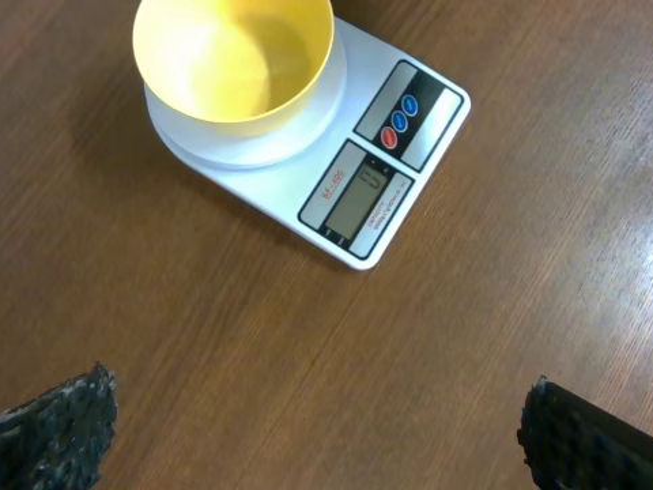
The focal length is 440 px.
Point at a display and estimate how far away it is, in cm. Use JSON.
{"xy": [369, 183], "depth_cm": 30.4}
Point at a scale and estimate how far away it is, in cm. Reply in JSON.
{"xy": [332, 174], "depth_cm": 30.3}
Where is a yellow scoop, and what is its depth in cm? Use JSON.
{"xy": [230, 53], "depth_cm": 30.2}
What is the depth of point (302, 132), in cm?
29.6
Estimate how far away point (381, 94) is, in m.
0.313
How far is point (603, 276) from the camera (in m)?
0.303
